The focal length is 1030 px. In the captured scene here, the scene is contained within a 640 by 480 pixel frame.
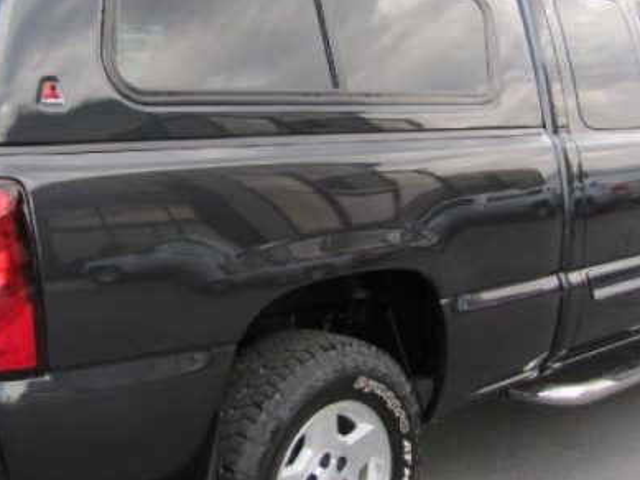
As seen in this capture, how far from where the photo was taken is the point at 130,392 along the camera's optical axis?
2548 millimetres

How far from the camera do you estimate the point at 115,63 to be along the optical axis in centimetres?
258

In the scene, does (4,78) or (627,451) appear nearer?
(4,78)

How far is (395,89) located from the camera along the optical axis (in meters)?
3.36

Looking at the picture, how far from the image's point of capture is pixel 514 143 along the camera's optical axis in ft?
12.0

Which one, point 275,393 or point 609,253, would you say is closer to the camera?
point 275,393

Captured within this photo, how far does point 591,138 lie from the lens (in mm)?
4039

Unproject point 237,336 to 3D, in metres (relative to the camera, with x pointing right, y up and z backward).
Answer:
(-0.22, -0.26, -2.76)

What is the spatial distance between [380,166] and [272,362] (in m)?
0.69

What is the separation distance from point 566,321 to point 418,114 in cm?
108

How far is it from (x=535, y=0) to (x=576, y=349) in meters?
1.38

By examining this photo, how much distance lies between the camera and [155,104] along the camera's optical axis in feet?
8.65

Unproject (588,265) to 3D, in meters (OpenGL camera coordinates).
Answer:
(1.02, -0.09, -4.01)

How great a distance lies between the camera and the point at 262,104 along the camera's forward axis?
2.90 meters

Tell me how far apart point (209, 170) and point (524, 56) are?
66.7 inches

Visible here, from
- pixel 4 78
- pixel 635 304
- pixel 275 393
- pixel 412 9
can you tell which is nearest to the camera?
pixel 4 78

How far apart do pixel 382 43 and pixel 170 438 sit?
4.84 ft

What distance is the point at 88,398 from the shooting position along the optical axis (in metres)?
2.48

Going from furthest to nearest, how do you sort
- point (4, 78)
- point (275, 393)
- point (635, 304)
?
point (635, 304)
point (275, 393)
point (4, 78)

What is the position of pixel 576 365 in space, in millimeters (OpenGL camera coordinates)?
(1066, -521, -4402)

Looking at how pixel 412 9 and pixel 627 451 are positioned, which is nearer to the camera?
pixel 412 9

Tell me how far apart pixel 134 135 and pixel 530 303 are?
5.73 feet

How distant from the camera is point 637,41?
178 inches
